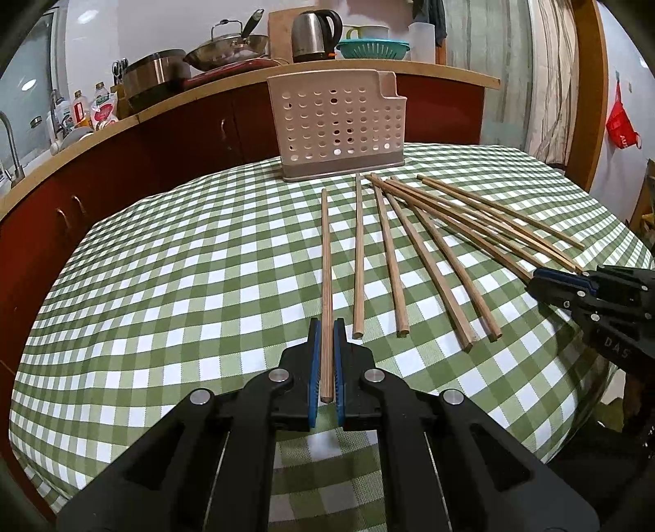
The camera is 13 cm above the work surface.
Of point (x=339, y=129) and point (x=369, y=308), point (x=339, y=129) is higher.
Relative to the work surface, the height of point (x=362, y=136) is 5 cm.
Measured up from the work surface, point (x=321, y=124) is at 7 cm.
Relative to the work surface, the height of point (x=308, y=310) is 0 cm.
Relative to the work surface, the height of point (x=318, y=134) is 6 cm.
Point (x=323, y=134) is 6 cm above the work surface.
